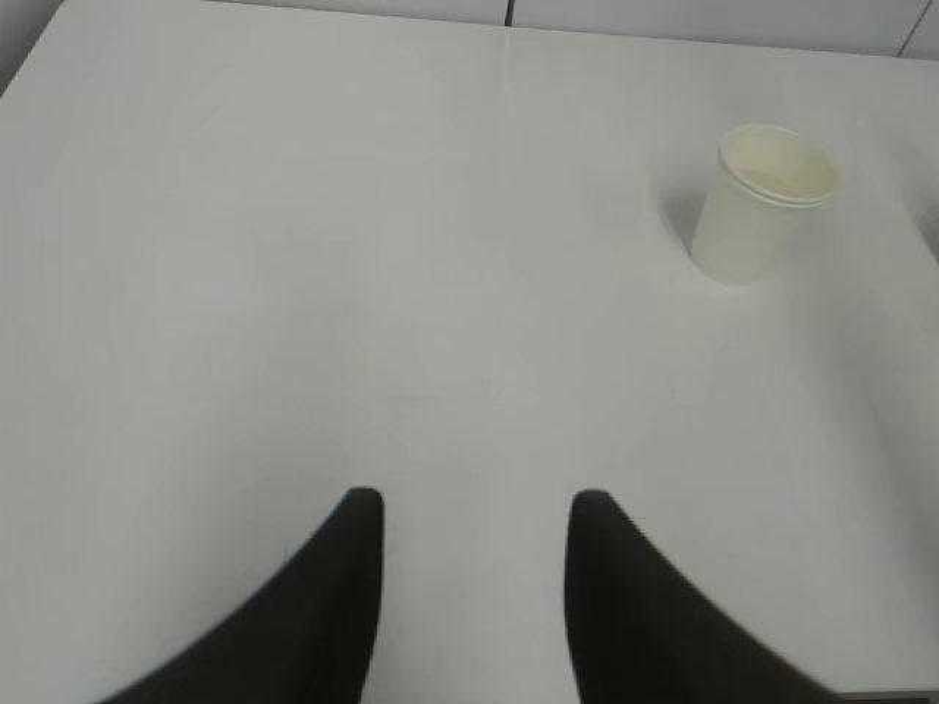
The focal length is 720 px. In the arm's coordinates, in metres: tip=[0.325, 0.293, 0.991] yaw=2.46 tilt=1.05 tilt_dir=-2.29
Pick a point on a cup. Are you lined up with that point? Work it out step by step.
Cup: pixel (762, 203)
Spot straight below the gripper: below the picture
Error right in the picture ≈ 0.179 m
Error up in the picture ≈ 0.278 m
Picture right, in the arm's axes = (cos(yaw), sin(yaw)) = (cos(2.46), sin(2.46)) = (-0.777, 0.630)
Picture up, in the arm's axes = (-sin(yaw), cos(yaw)) = (-0.630, -0.777)
Move = error right * picture right + error up * picture up = 0.179 * (-0.777, 0.630) + 0.278 * (-0.630, -0.777) = (-0.314, -0.103) m
New position = tip + move = (0.325, 0.293) + (-0.314, -0.103) = (0.011, 0.190) m
Distance to move = sqrt((-0.314)^2 + (-0.103)^2) = 0.330 m
Lined up (within 0.02 m)? 0.330 >= 0.02, so no
